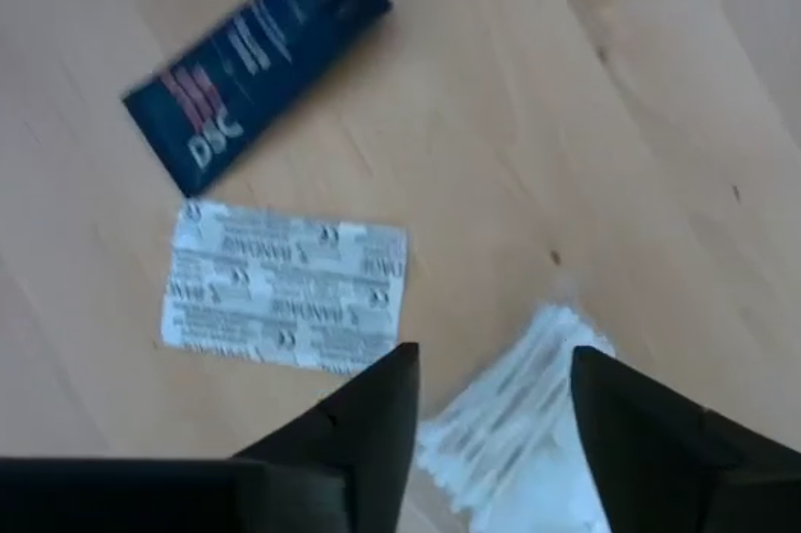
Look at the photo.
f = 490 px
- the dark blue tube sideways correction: 0.076 m to the left
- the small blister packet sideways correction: 0.071 m to the left
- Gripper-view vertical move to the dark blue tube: Up
